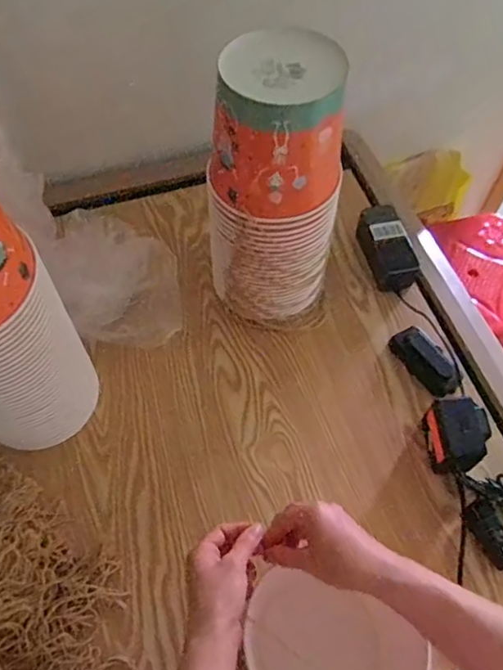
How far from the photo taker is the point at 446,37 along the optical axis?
1.531m

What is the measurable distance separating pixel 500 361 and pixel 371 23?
51.00 inches

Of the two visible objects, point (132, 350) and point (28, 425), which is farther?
point (132, 350)

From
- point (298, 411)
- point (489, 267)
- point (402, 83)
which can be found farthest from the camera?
point (402, 83)

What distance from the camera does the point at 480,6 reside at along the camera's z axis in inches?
55.54

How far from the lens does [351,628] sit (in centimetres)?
54.6

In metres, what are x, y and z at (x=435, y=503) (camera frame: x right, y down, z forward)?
(0.225, 0.207, 0.652)

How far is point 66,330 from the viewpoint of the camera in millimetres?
640

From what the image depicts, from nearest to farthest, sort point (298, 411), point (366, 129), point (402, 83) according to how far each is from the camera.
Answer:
point (298, 411) → point (402, 83) → point (366, 129)

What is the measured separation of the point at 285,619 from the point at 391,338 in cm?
40.5

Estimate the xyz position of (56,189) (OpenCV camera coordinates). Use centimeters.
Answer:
(-26.9, -19.8, 74.5)

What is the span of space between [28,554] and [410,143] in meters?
1.679

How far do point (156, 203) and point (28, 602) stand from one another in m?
0.628

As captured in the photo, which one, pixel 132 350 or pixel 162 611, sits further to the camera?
pixel 132 350

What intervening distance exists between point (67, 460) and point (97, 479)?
0.047 metres

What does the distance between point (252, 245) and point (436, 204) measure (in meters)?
0.744

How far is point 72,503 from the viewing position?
0.634 meters

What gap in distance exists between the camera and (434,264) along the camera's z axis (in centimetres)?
87.1

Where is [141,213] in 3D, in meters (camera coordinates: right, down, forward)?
(-0.183, -0.198, 0.899)

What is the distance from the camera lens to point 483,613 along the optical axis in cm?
40.8

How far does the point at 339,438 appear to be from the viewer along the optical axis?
70.1 centimetres

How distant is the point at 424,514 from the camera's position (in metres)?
0.647

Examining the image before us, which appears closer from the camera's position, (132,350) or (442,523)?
(442,523)
